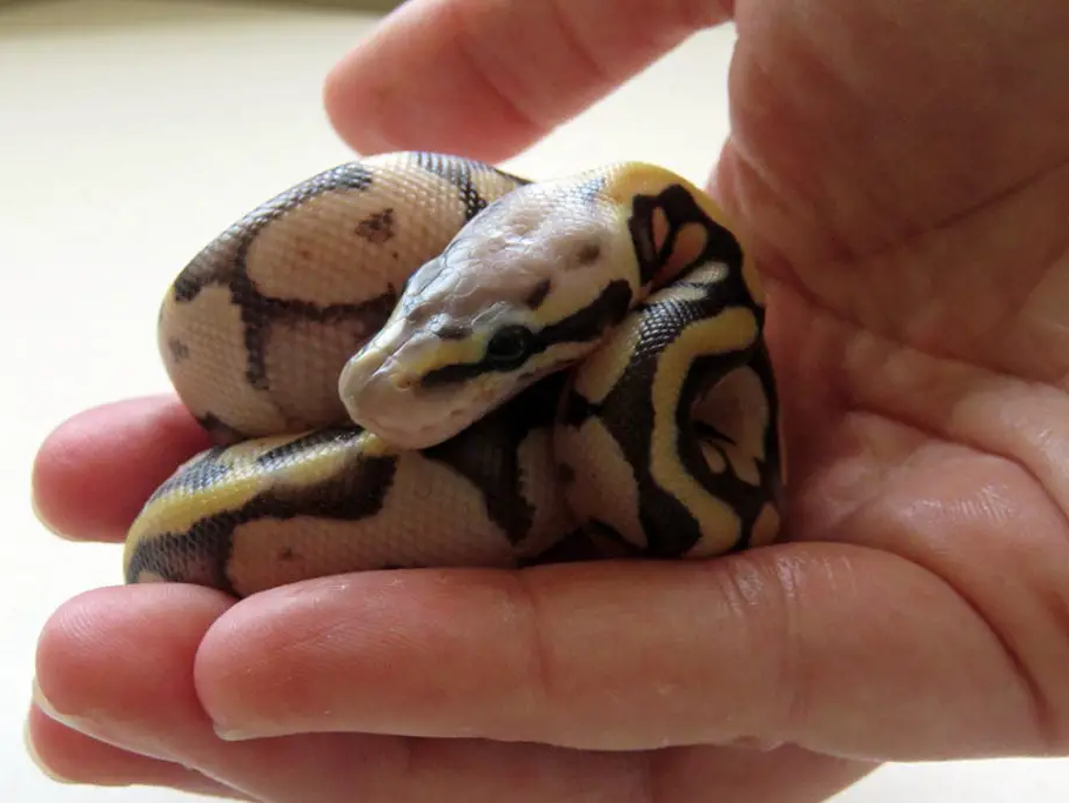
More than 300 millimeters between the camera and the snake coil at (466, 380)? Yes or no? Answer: no
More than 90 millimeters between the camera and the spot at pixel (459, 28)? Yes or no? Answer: yes
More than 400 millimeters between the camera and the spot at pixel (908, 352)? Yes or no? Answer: no
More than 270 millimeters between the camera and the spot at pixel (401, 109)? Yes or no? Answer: no
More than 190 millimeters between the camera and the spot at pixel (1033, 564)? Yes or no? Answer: no
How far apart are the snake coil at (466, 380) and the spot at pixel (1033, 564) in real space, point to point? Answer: 48 millimeters
